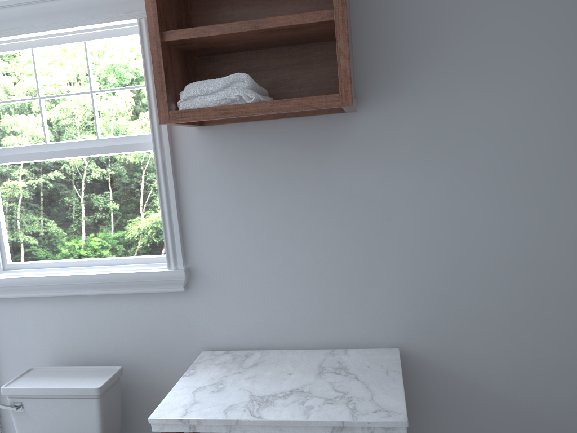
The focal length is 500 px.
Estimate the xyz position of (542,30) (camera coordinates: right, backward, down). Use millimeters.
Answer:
(897, -1762, -657)

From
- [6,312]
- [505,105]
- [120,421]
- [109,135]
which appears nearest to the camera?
[505,105]

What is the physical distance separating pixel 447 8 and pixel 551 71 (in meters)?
0.43

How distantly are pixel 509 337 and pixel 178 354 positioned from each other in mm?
1370

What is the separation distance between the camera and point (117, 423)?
213 centimetres

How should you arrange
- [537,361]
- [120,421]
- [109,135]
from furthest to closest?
[109,135] → [120,421] → [537,361]

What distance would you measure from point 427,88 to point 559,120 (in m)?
0.48

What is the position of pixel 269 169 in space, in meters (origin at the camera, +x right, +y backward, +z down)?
(-0.08, -2.00, -0.19)

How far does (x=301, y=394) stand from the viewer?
170 cm

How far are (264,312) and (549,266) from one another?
1.12 m

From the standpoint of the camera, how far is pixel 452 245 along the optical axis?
192 centimetres

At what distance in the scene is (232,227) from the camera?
2.06 meters

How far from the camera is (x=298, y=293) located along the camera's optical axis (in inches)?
80.9

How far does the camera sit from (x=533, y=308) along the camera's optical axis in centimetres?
191

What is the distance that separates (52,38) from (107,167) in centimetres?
1224

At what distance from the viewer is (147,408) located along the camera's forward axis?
2.25 metres

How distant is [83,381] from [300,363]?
0.90m

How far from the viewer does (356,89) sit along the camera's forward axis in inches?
74.7

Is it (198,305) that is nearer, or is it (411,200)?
(411,200)

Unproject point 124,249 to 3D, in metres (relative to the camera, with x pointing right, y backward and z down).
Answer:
(-4.49, -13.66, 0.90)

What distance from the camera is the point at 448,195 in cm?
190

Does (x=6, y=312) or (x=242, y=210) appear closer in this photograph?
(x=242, y=210)
